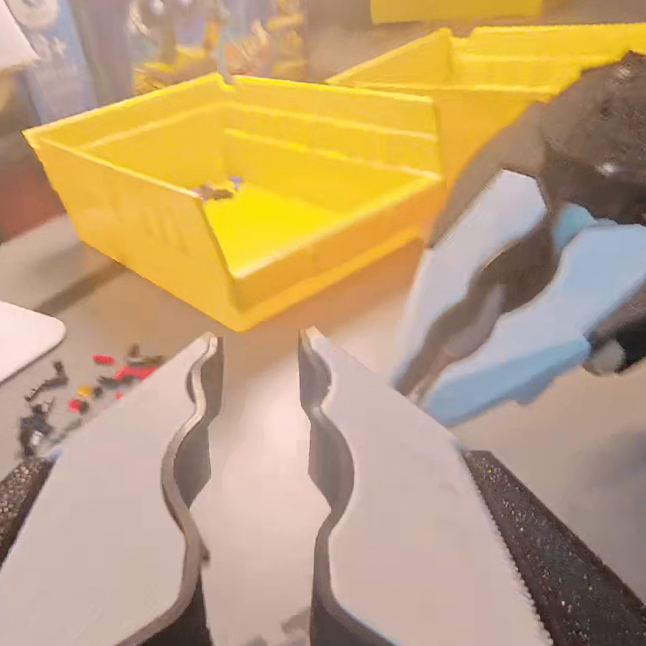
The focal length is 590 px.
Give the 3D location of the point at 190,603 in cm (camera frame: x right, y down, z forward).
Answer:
(-1.6, 3.5, 6.7)

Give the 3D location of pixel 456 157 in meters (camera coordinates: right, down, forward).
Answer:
(0.105, -0.126, 0.515)

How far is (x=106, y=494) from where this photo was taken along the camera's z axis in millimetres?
83

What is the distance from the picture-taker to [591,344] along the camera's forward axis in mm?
189

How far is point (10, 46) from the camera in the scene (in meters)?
0.40

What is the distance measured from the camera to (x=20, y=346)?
0.41m

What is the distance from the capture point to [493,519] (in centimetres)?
8.4

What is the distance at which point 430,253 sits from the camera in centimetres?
22.2

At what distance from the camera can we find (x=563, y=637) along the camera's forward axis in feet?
0.22

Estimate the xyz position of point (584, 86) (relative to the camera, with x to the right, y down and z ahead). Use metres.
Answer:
(0.091, -0.080, 0.234)

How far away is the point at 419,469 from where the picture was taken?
0.307ft

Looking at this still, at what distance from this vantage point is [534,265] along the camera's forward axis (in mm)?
234

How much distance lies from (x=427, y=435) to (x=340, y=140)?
18.36 inches
